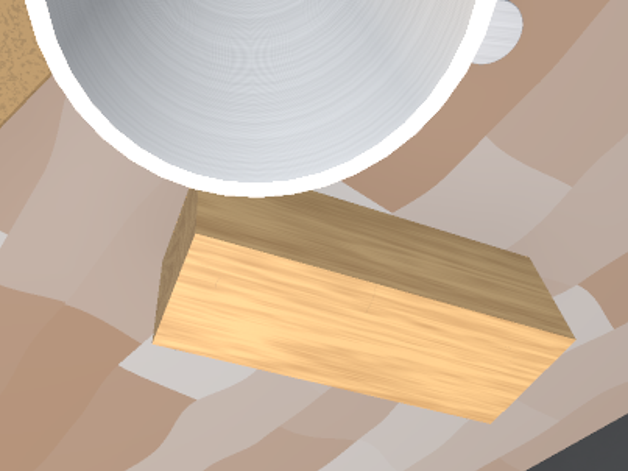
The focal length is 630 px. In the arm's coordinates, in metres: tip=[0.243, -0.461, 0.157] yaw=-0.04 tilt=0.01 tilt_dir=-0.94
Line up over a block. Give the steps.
Block: pixel (356, 301)
Going straight down, the gripper lands at: (252, 31)
Error right in the picture ≈ 0.034 m
Error up in the picture ≈ -0.072 m
Picture right, in the arm's axes = (cos(yaw), sin(yaw)) = (cos(-0.04), sin(-0.04)) = (0.999, -0.040)
Picture up, in the arm's axes = (-sin(yaw), cos(yaw)) = (0.040, 0.999)
Move = error right × picture right + error up × picture up = 0.034 × (0.999, -0.040) + (-0.072) × (0.040, 0.999) = (0.031, -0.073) m
Goal = tip + move = (0.243, -0.461) + (0.031, -0.073) = (0.274, -0.534) m
Distance to move = √(0.031² + (-0.073)²) = 0.079 m
Lined up to begin with (within 0.02 m)? 0.079 ≥ 0.02, so no
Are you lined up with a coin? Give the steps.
Coin: pixel (500, 33)
Going straight down, the gripper lands at: (252, 31)
Error right in the picture ≈ 0.076 m
Error up in the picture ≈ 0.000 m
Picture right, in the arm's axes = (cos(yaw), sin(yaw)) = (cos(-0.04), sin(-0.04)) = (0.999, -0.040)
Picture up, in the arm's axes = (-sin(yaw), cos(yaw)) = (0.040, 0.999)
Move = error right × picture right + error up × picture up = 0.076 × (0.999, -0.040) + 0.000 × (0.040, 0.999) = (0.076, -0.003) m
Goal = tip + move = (0.243, -0.461) + (0.076, -0.003) = (0.319, -0.464) m
Distance to move = √(0.076² + (-0.003)²) = 0.076 m
Lined up (within 0.02 m)? 0.076 ≥ 0.02, so no
